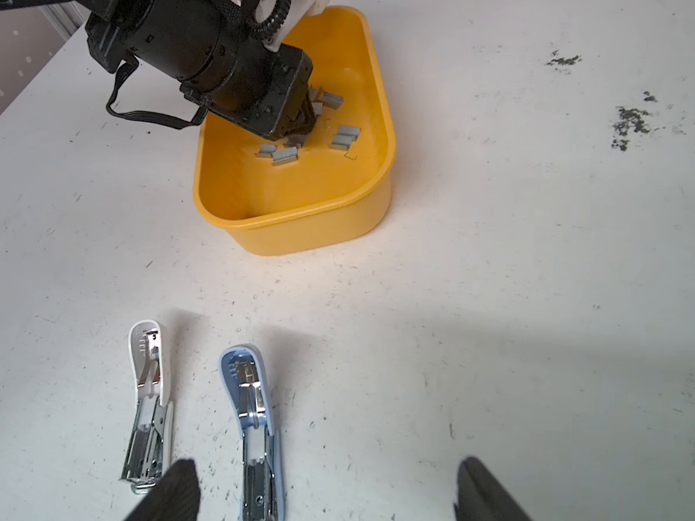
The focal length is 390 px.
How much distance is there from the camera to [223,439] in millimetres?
276

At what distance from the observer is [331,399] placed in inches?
10.83

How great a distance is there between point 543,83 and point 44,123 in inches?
25.21

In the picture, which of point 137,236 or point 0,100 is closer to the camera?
point 137,236

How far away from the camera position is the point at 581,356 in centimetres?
25.7

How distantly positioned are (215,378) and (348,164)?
0.212 metres

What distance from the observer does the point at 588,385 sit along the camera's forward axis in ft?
0.818

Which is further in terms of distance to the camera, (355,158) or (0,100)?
(0,100)

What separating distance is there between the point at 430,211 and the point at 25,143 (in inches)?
22.29

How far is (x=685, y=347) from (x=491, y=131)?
206mm

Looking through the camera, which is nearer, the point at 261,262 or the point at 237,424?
the point at 237,424

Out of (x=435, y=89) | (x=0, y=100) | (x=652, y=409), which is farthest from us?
(x=0, y=100)

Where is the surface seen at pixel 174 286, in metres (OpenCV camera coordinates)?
(-0.157, 0.022, 0.350)

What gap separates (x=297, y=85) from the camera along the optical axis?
303mm

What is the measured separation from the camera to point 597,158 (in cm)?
32.4

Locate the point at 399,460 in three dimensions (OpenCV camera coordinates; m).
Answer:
(0.032, 0.116, 0.249)

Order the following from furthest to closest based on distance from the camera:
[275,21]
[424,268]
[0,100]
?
[0,100] > [424,268] > [275,21]

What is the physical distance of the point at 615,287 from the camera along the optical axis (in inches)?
10.77

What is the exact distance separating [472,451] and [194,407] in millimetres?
195

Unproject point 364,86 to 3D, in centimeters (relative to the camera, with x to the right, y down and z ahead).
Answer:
(1.7, -17.2, 41.4)

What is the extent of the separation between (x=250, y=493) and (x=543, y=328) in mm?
213

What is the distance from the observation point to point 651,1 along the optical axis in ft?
1.300

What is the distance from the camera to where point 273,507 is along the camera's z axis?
24.0 cm
